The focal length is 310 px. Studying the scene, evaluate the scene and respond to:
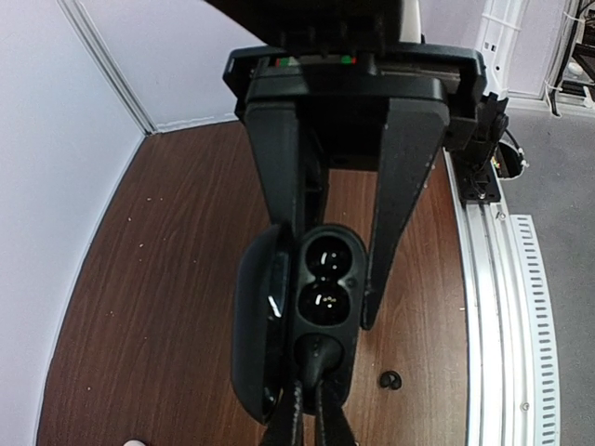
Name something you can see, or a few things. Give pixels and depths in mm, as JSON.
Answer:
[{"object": "charging case", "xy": [321, 298], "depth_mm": 95}]

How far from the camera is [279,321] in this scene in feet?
0.294

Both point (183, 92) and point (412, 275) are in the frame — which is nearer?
point (412, 275)

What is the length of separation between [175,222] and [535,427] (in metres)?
0.645

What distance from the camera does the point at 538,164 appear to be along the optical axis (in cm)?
44.6

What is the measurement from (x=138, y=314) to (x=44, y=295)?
0.240 meters

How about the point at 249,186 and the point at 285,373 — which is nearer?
the point at 285,373

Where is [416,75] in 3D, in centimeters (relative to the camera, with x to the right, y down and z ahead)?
(3.6, -5.1, 8.9)

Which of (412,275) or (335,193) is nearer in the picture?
(412,275)

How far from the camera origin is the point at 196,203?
0.554m

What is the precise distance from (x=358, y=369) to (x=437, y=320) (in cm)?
11.8

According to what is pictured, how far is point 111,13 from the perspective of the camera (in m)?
0.483

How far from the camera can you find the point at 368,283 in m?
0.098

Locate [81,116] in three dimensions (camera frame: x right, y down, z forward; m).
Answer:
(-0.508, -0.263, 0.551)

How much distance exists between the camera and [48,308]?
0.468 metres

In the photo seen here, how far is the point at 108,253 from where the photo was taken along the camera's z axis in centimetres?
54.1

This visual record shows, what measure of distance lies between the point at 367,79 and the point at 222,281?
0.412 m

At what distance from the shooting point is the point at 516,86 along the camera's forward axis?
536 millimetres
